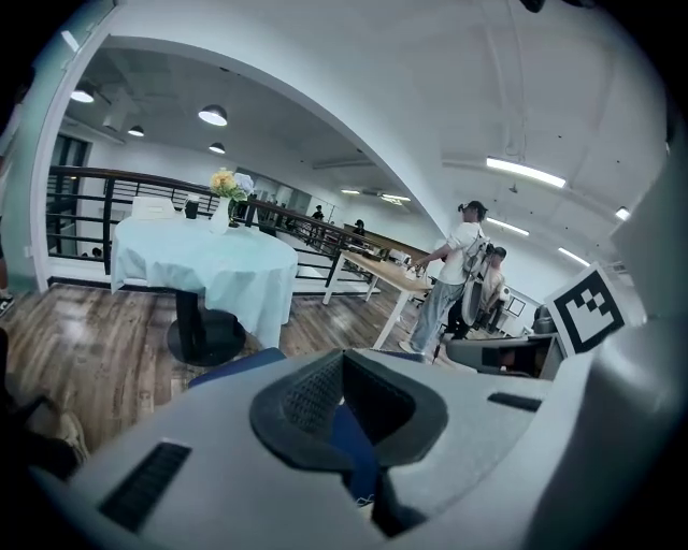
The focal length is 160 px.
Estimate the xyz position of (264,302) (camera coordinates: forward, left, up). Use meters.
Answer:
(0.674, 0.344, -0.133)

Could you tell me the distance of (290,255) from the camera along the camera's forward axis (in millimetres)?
880

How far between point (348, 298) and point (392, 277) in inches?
49.17

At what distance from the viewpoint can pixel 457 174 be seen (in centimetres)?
330.0

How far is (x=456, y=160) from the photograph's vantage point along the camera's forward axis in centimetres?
288.0

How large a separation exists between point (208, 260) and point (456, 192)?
6.062 m

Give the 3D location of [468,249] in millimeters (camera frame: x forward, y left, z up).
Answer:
(1371, -1244, 227)

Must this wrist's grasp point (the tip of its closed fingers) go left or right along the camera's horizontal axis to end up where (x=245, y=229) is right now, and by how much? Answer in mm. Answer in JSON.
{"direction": "left", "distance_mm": 709}

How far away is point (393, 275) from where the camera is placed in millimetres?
1591

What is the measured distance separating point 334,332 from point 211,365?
111.9 cm

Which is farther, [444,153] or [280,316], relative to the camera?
[444,153]

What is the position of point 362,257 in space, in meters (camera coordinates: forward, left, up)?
(2.016, -0.253, 0.193)

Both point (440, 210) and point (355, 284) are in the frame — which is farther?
point (440, 210)

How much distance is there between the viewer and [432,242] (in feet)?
17.349

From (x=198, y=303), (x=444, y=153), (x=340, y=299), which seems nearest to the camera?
(x=198, y=303)

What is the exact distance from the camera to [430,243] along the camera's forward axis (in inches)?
209.72

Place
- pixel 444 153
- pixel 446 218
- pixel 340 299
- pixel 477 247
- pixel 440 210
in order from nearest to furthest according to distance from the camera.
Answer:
1. pixel 477 247
2. pixel 340 299
3. pixel 444 153
4. pixel 440 210
5. pixel 446 218

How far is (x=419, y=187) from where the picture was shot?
2957mm

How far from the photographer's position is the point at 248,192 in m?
0.749

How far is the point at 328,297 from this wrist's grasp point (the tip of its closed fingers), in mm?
2006

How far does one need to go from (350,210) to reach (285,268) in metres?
6.332

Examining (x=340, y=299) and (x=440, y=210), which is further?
(x=440, y=210)

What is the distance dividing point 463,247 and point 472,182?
360.2 centimetres

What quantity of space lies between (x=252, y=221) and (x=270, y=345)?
1193 millimetres

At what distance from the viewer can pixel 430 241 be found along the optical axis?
17.430ft

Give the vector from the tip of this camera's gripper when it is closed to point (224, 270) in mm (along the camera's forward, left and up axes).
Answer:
(337, 382, 61)

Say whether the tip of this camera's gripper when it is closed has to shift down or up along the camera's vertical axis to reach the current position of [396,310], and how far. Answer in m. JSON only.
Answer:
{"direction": "down", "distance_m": 0.296}
